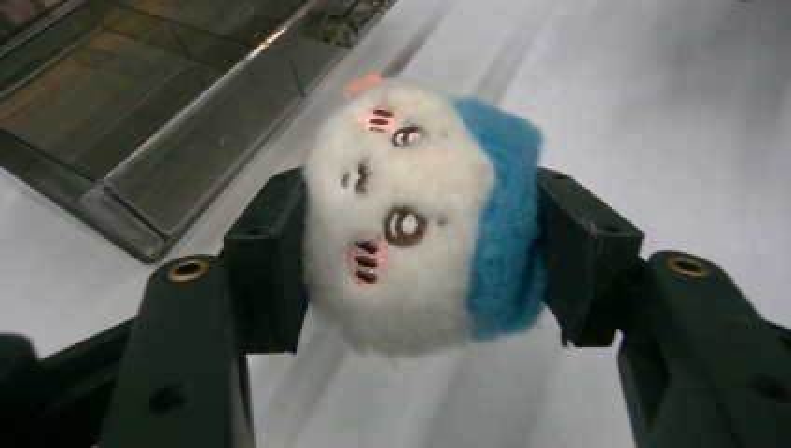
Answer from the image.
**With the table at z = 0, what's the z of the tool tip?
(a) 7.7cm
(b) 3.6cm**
a

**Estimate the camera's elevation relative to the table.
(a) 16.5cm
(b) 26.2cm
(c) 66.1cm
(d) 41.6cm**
a

